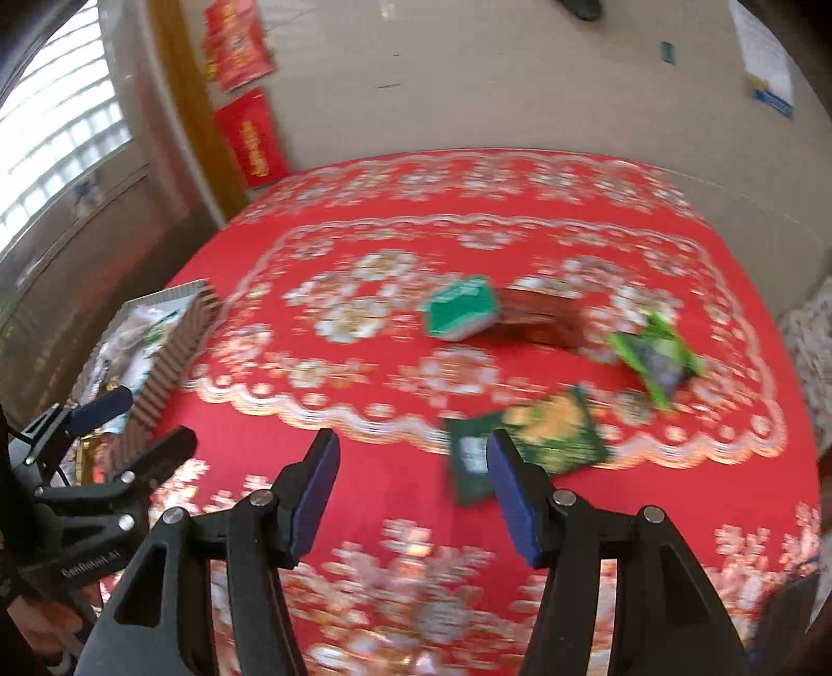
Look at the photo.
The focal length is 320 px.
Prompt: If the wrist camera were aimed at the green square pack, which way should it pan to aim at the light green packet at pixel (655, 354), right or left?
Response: right

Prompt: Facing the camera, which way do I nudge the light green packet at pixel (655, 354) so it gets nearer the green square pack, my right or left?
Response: right

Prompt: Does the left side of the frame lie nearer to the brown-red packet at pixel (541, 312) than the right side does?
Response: no

